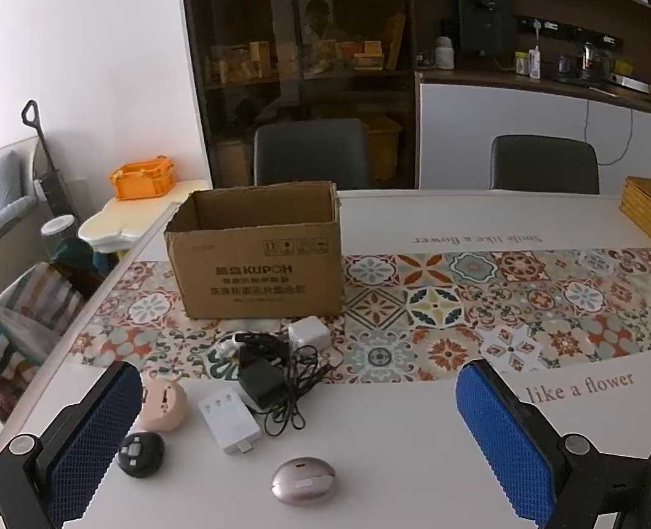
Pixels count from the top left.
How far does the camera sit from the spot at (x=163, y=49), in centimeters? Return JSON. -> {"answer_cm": 148.3}
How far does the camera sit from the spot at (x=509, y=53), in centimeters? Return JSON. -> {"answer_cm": 134.3}
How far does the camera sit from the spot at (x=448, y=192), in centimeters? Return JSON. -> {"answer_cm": 89.3}
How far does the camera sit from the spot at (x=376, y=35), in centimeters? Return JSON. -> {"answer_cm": 131.3}
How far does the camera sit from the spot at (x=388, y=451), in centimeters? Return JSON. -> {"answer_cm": 35.6}
